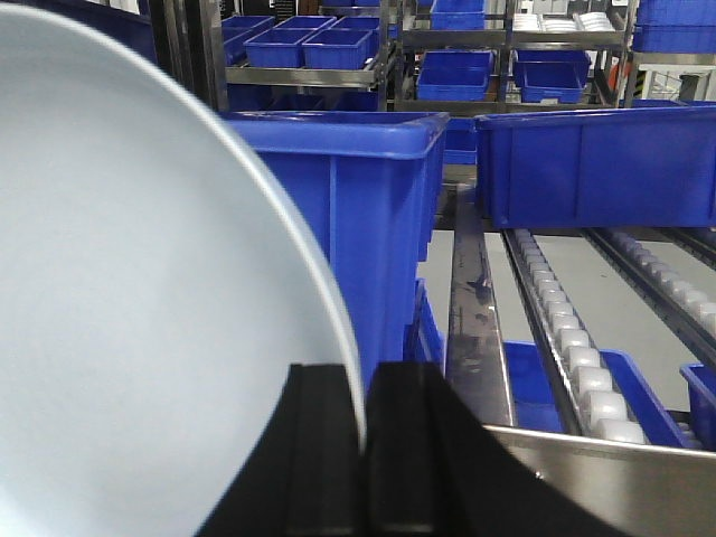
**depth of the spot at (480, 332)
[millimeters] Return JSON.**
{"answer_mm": 415}

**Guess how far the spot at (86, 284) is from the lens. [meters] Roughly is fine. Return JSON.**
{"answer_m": 0.16}

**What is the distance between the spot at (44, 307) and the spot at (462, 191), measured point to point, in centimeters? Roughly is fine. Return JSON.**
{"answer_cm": 94}

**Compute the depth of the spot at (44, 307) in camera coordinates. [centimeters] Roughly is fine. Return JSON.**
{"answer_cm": 16}

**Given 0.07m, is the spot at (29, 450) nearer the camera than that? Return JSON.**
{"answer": false}

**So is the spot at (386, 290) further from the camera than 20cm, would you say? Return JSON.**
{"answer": true}

